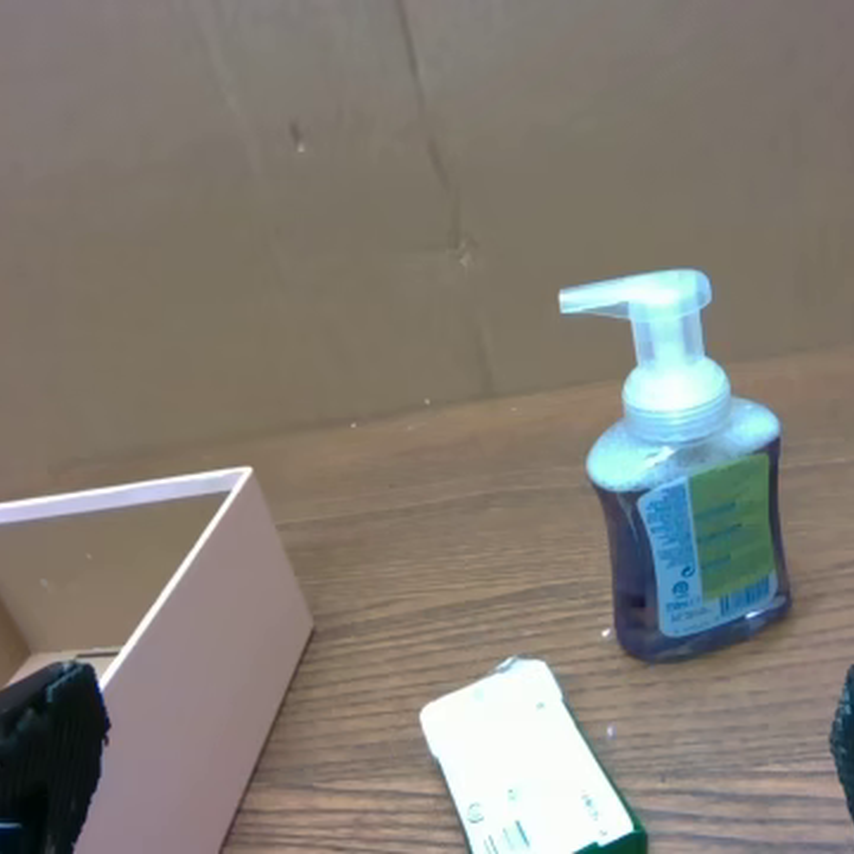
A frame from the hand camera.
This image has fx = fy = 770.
| Euclidean distance to the bottle at (684,461) from fingertips | 230 mm |
